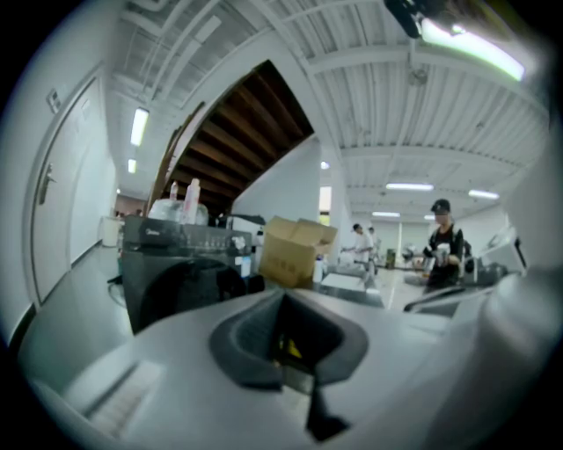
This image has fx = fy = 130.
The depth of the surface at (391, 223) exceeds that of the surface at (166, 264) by 4.15m.
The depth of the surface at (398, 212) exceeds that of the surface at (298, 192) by 2.00m.
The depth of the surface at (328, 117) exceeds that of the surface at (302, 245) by 0.28m.
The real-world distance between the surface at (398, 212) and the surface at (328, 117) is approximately 4.60m.
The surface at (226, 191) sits 2.28m from the camera.
